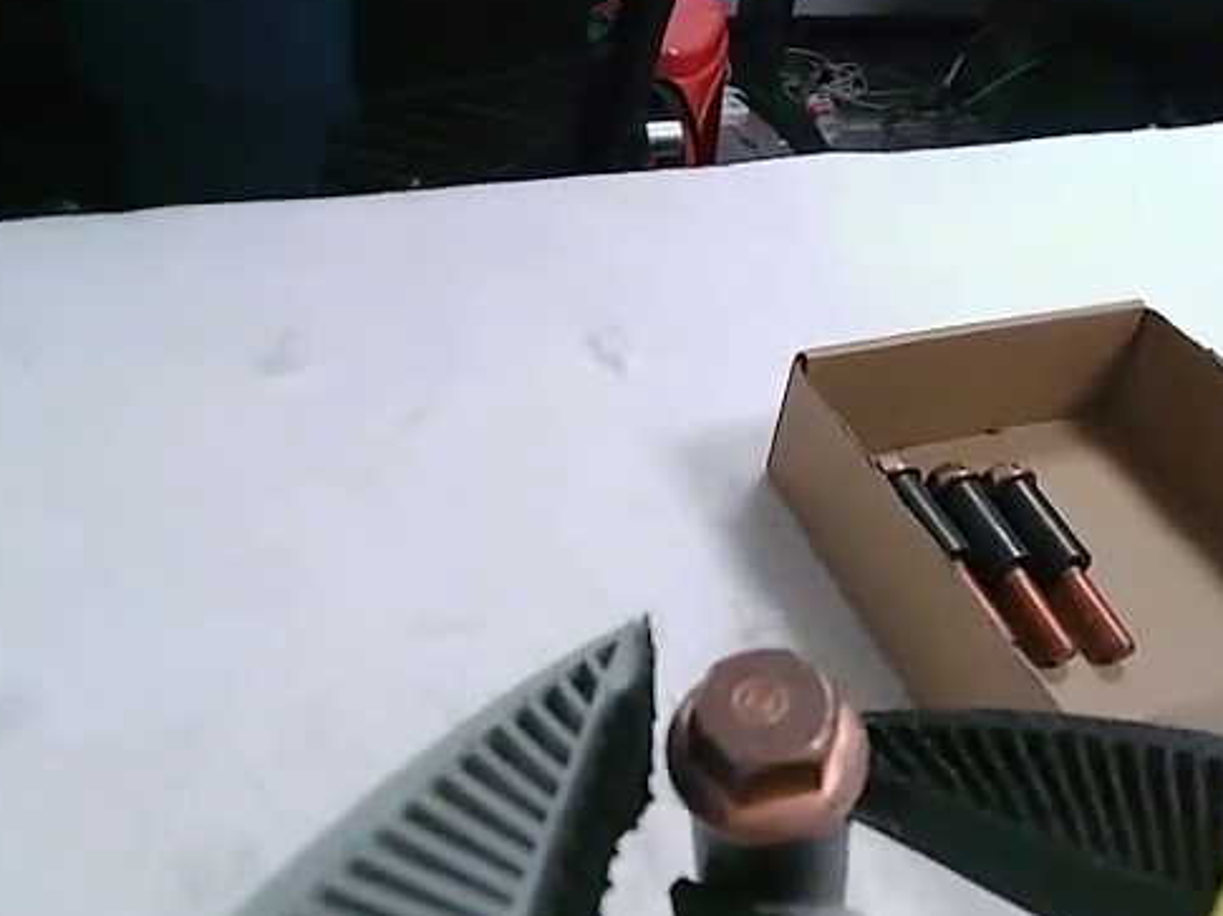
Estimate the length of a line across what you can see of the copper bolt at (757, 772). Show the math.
Physical size: about 1.8 cm
Endpoints: (719, 830), (821, 677)
Size in pixels = sqrt((821 - 719)^2 + (830 - 677)^2) = 184 px
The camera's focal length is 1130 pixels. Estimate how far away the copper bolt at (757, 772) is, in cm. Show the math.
Distance from the camera = focal length * physical size / size in pixels = 1130 * 1.8 / 184 = 11.1 cm
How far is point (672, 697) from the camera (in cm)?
30.7
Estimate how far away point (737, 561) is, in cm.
35.1
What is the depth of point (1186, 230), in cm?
57.8
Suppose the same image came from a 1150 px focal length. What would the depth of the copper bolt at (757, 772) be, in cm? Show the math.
Distance from the camera = focal length * physical size / size in pixels = 1150 * 1.8 / 184 = 11.2 cm
